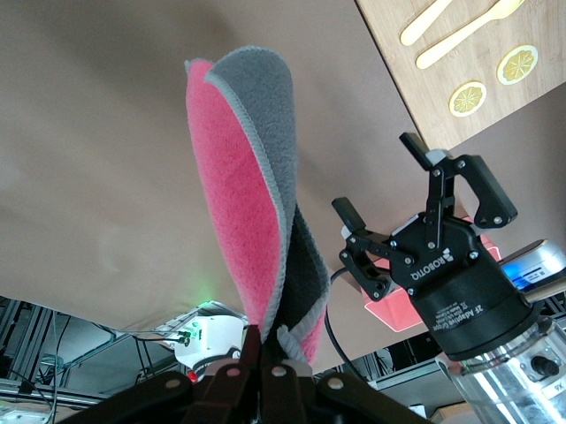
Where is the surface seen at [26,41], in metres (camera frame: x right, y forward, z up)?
(-0.304, 0.399, 0.205)

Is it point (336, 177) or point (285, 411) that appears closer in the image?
point (285, 411)

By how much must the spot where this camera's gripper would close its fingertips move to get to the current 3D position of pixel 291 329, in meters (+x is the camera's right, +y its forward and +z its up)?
(0.013, -0.010, 0.011)

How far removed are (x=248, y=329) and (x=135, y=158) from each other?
1.522 ft

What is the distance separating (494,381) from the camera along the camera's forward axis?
0.263 metres

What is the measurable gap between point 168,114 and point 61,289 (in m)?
0.515

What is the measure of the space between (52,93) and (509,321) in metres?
0.568

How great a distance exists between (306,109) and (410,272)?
311 millimetres

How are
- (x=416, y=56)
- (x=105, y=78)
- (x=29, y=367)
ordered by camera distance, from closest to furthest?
1. (x=105, y=78)
2. (x=416, y=56)
3. (x=29, y=367)

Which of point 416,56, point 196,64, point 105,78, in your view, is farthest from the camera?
point 416,56

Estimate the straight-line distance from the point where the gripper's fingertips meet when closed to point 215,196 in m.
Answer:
0.091

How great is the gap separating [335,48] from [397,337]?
3.769 ft

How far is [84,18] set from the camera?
1.285ft

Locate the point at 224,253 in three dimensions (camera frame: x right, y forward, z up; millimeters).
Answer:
(-36, 198, -22)

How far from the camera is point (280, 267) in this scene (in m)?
0.162

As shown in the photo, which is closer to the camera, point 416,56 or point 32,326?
point 416,56

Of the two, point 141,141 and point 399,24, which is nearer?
point 399,24

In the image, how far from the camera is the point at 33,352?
3.989 ft

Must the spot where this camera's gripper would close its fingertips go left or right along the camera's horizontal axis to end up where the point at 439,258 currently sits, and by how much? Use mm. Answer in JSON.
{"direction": "right", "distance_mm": 146}

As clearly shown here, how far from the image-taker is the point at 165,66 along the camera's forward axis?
446 mm

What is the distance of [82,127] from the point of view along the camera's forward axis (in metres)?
0.486

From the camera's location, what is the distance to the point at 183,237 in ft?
2.261

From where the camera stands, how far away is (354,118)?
0.554m

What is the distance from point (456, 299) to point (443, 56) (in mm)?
379

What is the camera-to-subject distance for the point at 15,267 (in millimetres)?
671

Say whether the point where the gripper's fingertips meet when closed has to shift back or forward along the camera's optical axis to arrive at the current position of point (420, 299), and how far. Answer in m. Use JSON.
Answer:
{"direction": "forward", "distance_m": 0.142}

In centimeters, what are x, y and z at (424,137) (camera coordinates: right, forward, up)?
(24.6, 60.5, 13.9)
